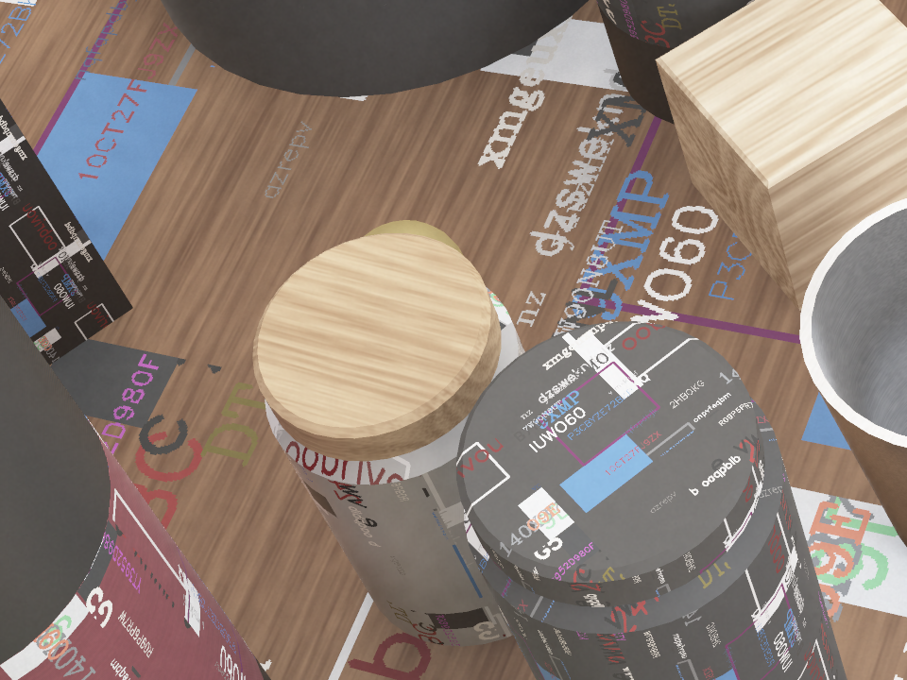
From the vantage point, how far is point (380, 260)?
2.102 feet

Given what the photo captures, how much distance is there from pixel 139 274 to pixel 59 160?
0.217ft

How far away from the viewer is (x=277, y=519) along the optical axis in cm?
74.5

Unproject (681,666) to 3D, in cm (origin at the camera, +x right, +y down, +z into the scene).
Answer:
(5.2, 7.4, 55.5)

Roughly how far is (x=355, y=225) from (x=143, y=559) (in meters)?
0.241

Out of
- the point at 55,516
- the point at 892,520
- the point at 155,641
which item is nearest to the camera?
the point at 55,516

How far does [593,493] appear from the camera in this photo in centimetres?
53.9

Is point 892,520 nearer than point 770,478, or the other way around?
point 770,478

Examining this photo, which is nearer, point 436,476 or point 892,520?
point 436,476

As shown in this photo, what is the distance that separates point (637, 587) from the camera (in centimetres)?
53.1

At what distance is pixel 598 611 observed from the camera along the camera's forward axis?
541 mm

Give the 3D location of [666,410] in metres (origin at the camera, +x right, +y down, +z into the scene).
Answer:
(0.048, 0.016, 0.546)

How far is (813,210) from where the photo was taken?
2.316 ft

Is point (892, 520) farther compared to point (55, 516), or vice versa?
point (892, 520)

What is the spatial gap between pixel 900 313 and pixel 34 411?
251 millimetres

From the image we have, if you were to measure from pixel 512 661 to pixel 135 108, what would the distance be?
10.70 inches

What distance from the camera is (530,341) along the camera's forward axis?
0.758 m

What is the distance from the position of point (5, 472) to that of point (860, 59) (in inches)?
11.86

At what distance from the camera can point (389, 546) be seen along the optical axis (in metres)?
0.652

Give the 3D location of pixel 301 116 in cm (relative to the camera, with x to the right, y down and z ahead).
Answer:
(-5.2, -7.7, 83.8)

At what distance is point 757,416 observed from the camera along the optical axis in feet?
1.840

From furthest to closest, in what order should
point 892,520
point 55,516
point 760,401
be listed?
point 760,401 → point 892,520 → point 55,516

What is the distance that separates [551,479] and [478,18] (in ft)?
0.984
